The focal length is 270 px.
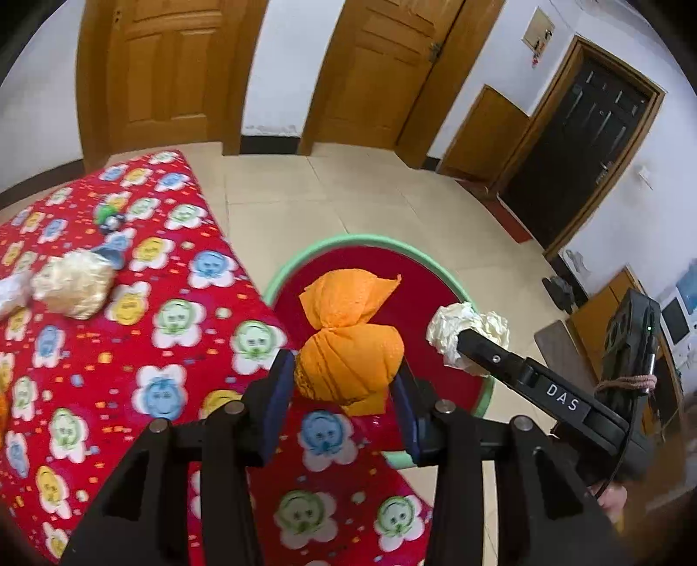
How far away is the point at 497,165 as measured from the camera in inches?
79.43

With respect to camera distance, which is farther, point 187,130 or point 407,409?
point 187,130

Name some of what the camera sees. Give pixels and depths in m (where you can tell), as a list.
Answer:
- crumpled cream wad [74,283]
- bin [301,261]: 0.273 m
- red flower-print cloth [131,348]: 0.132 m

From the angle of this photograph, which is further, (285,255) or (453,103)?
(453,103)

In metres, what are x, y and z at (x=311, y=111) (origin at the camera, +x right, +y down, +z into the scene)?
(-0.188, -0.983, 1.254)

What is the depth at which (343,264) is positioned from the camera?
12.20 inches

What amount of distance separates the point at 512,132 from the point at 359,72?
1422 mm

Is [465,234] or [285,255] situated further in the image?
[465,234]

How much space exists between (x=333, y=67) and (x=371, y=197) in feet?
2.556

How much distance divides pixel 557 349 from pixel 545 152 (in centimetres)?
175.3

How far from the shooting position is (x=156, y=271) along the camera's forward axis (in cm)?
17.0

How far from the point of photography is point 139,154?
42.84 inches

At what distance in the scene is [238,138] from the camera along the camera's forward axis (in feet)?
4.011

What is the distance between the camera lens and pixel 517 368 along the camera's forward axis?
0.410 feet

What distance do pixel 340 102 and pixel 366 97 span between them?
0.621 ft

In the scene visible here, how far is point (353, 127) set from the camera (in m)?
1.656

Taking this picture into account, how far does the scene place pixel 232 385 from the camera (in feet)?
0.474

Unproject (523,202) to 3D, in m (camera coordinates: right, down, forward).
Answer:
(1.663, -0.801, 2.007)
